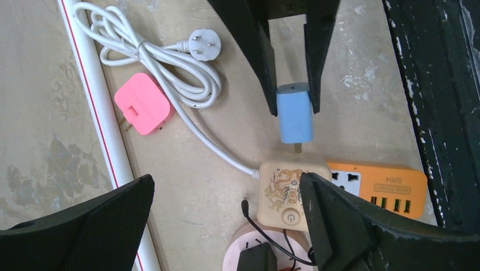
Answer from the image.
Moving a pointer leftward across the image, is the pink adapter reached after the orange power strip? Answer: Yes
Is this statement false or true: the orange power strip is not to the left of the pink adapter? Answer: True
